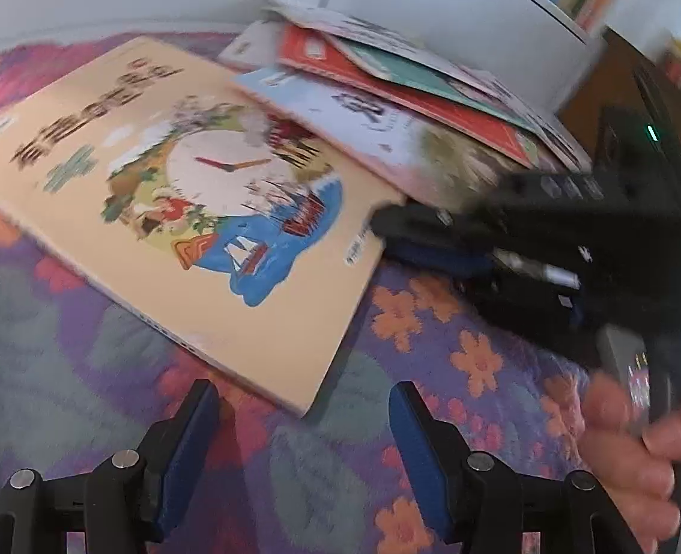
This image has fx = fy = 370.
From the lens, point x=157, y=210 is about 142 millimeters away.
Along the camera's viewing axis, the floral carpet at x=335, y=494 is 114 millimeters out.
Given point x=48, y=189 and point x=314, y=129, the farther one from the lens is point x=314, y=129.
The z-distance from the camera to the pale rabbit book at x=365, y=127 is 222 millimeters.
Depth-wise, of point x=390, y=38 and point x=237, y=54, the nearer is point x=237, y=54.
From the camera's viewpoint, the closer of point x=441, y=306 and the red book at x=379, y=83 is point x=441, y=306.
Point x=118, y=300 appears at a camera distance of 118 millimeters.
